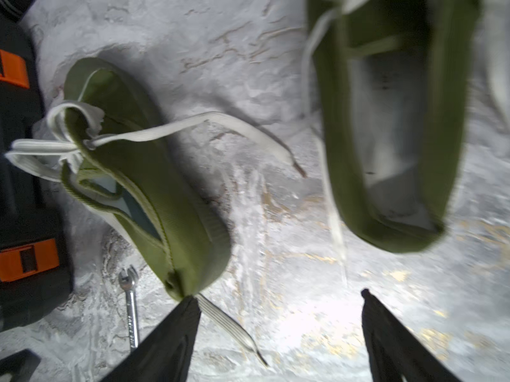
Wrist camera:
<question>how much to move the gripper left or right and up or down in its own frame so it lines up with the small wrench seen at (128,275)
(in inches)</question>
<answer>You'd move 7.6 inches to the left and 4.9 inches down.</answer>
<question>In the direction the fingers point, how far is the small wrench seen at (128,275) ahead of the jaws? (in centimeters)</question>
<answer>Approximately 13.0 centimeters.</answer>
